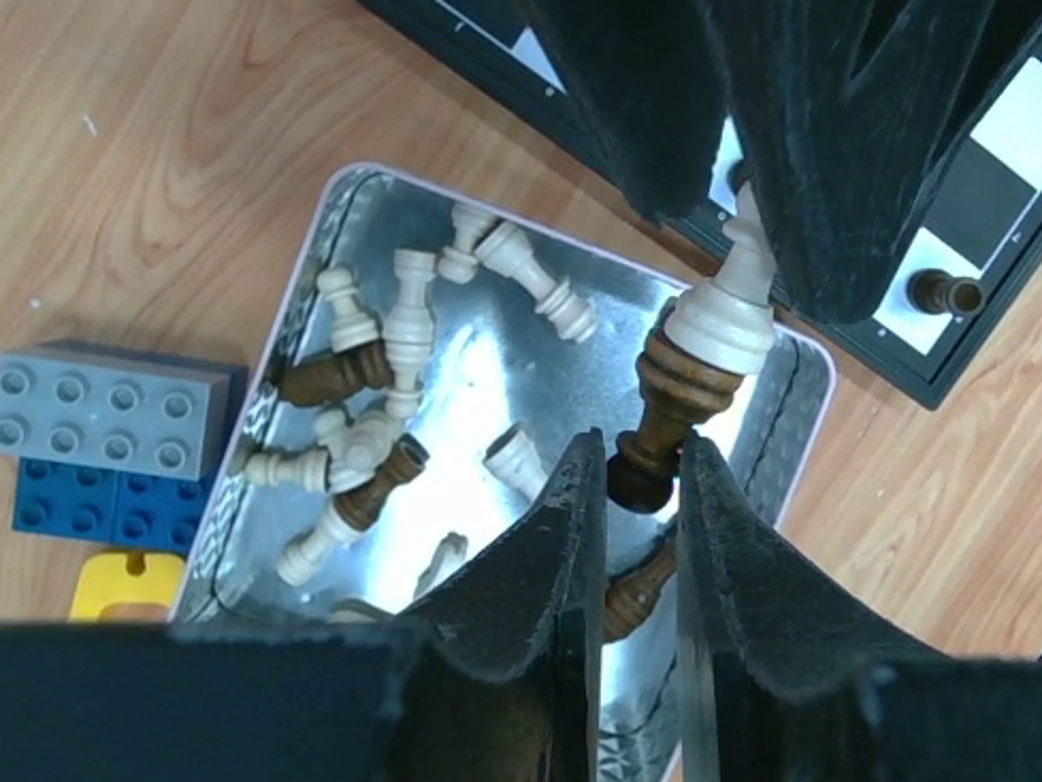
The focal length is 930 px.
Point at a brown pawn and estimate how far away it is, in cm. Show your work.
Location: (333, 378)
Opposite edges: (279, 394), (385, 362)
Apparent size = √((385 − 279)² + (394 − 362)²) = 111 px
Physical size ≈ 3.7 cm
Distance from the camera = focal length × physical size / apparent size = 930 × 3.7 / 111 = 31.0 cm
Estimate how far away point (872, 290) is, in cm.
12.4
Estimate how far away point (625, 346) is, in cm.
33.7
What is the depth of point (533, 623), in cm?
7.6
